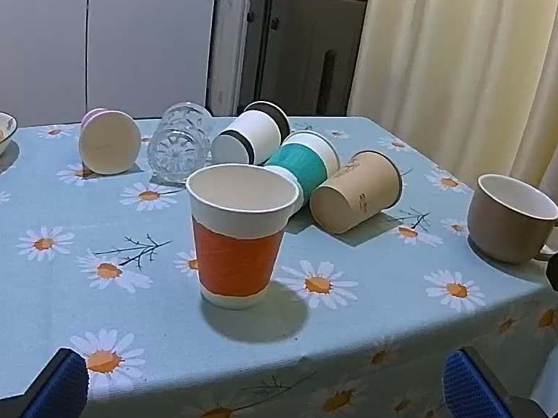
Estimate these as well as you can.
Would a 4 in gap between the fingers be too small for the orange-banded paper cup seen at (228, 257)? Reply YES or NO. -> NO
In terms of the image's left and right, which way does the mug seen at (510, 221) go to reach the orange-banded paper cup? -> left
